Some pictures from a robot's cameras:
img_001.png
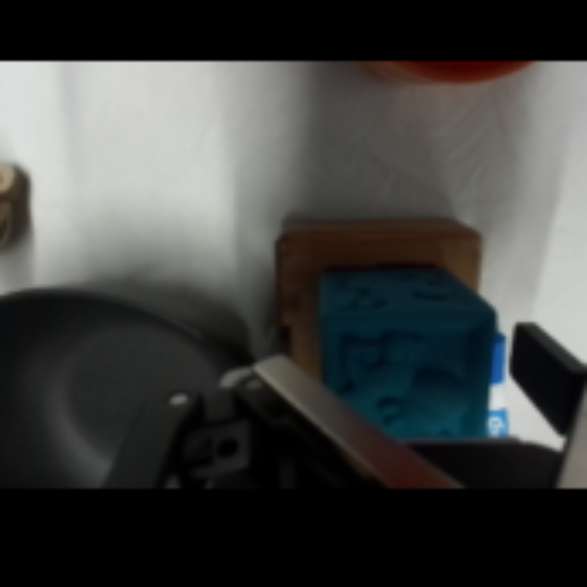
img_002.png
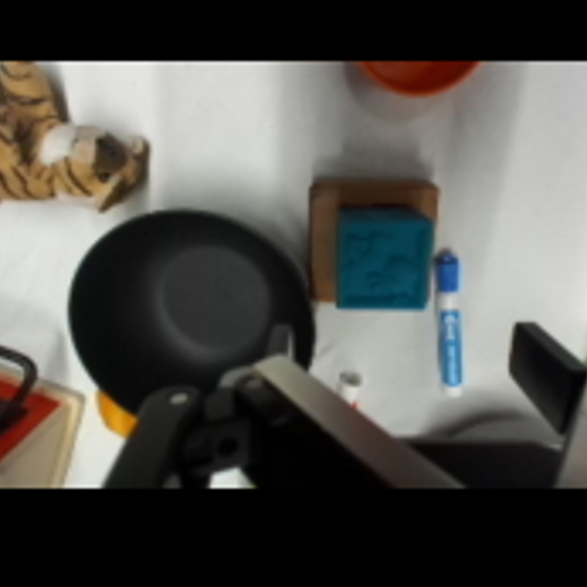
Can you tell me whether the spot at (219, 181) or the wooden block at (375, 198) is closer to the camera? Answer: the wooden block at (375, 198)
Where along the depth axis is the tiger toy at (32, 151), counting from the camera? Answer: 29 cm
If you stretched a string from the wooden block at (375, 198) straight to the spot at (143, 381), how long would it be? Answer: 23 cm
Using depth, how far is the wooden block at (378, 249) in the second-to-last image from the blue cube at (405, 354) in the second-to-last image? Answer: 5 cm
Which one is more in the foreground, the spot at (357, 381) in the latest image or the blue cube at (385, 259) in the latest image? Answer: the blue cube at (385, 259) in the latest image
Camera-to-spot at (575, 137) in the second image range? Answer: 28 cm
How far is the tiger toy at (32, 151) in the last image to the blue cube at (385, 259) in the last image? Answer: 25 cm
